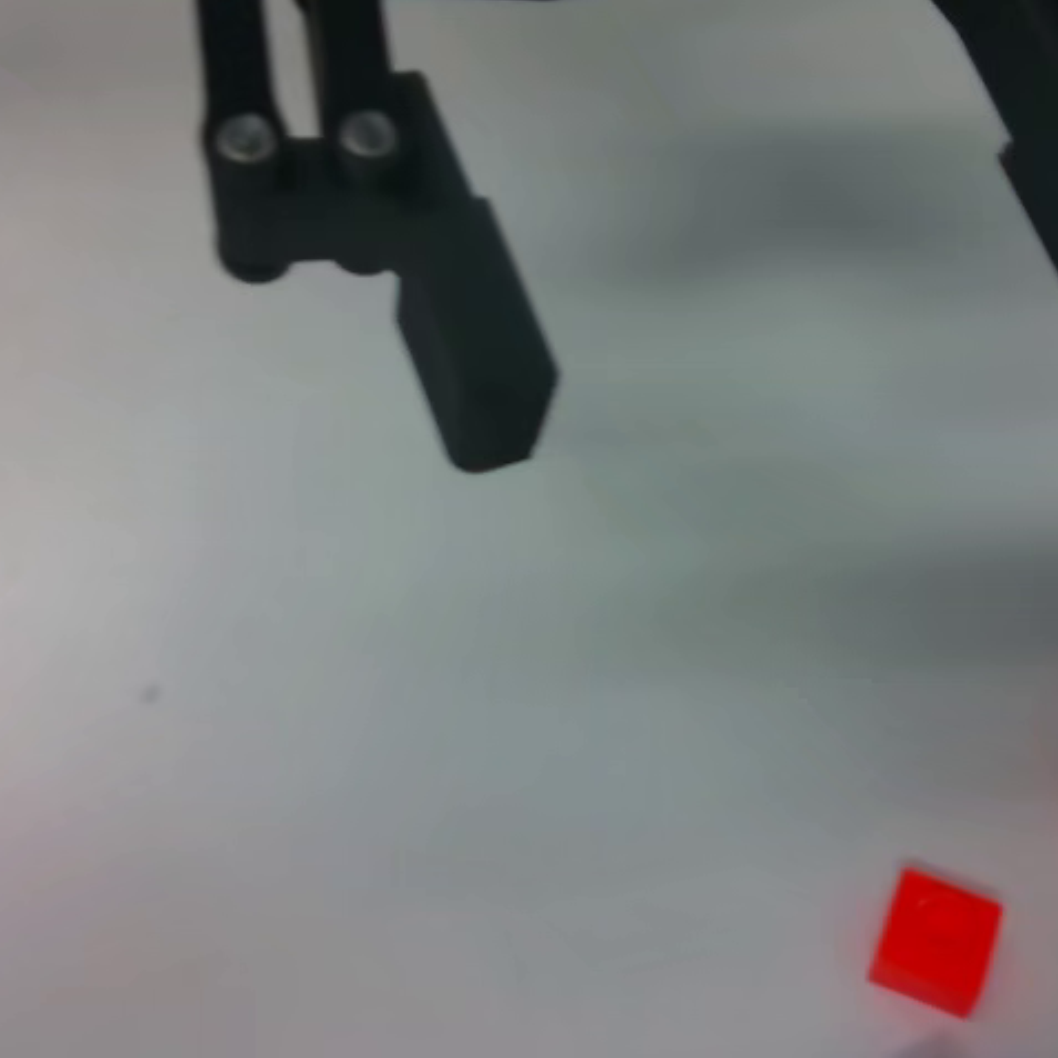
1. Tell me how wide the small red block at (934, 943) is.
0.6 inches
